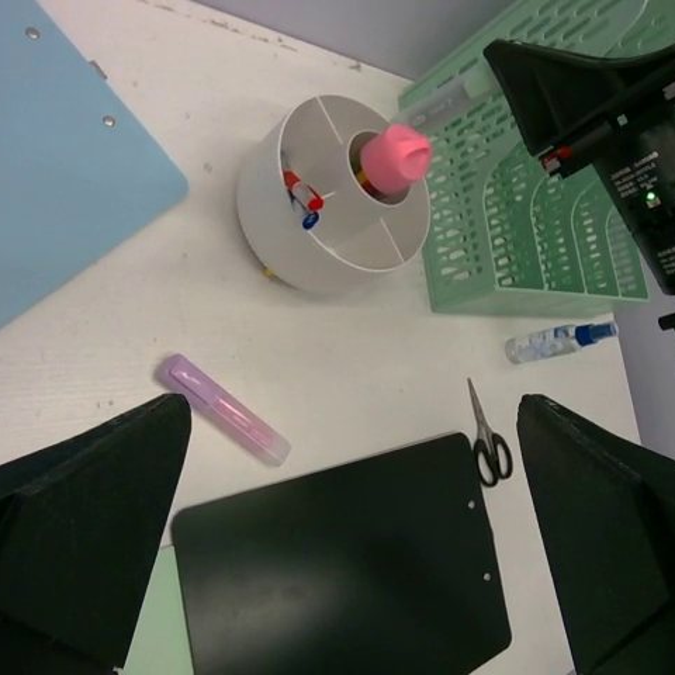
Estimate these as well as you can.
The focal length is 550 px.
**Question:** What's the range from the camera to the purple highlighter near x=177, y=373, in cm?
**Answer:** The purple highlighter near x=177, y=373 sits about 39.3cm away.

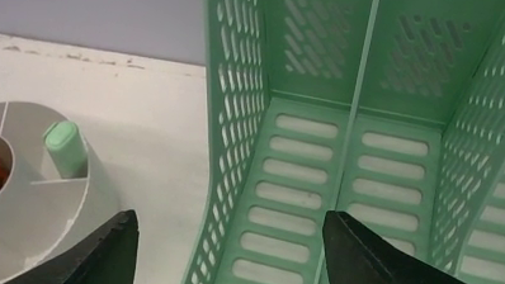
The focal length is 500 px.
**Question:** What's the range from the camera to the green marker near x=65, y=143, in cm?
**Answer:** The green marker near x=65, y=143 sits about 31.0cm away.

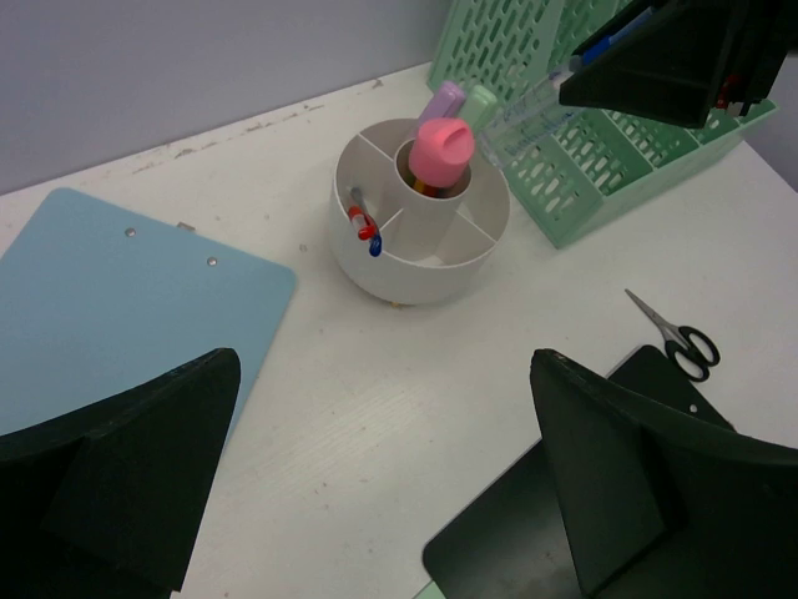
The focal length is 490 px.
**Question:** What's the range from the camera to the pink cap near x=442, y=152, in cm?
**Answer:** The pink cap near x=442, y=152 sits about 33.2cm away.

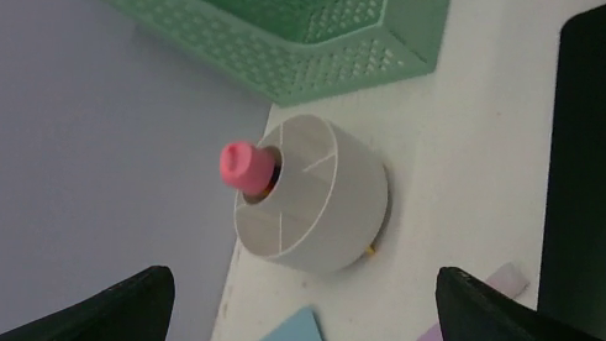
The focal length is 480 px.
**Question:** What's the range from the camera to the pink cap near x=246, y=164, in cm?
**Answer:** The pink cap near x=246, y=164 sits about 41.3cm away.

